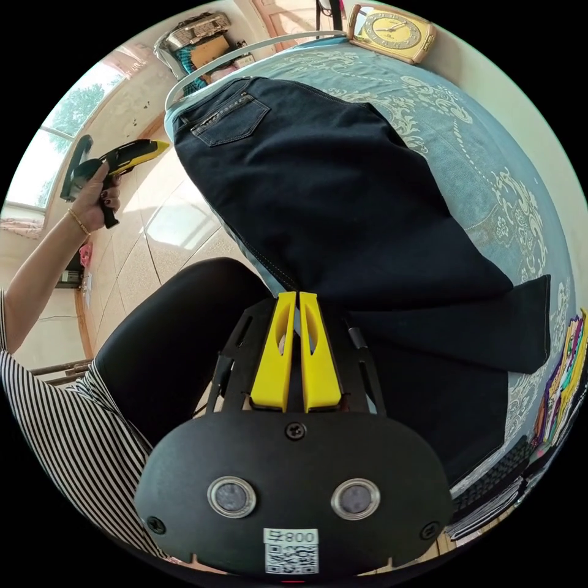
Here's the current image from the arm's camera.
Operator: Find the distance between the spot at pixel (446,297) and the spot at pixel (272,179). (in centimeters) Number only.
Robot: 28.9
Operator: Find the distance between the spot at pixel (401,197) and the spot at pixel (370,216). (in centimeters) Number only.
Robot: 5.7
Operator: Find the distance between the spot at pixel (274,181) and the spot at pixel (163,258). (in centimeters) Number only.
Robot: 117.0
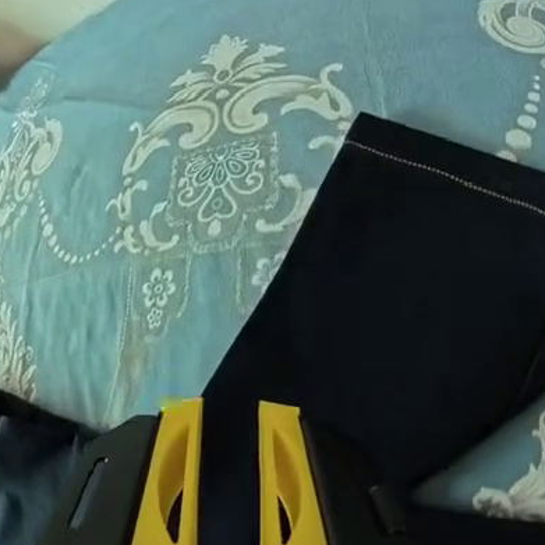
Operator: Find the distance between the spot at pixel (491,226) and the spot at pixel (252,167). (in centimeters) Number only.
Robot: 20.3
Operator: Find the distance between the spot at pixel (395,232) and the spot at pixel (526,142). (in centimeters) Number only.
Robot: 13.6
Operator: Find the distance between the spot at pixel (464,248) and the spot at pixel (176,155). (in centimeters) Number only.
Robot: 29.0
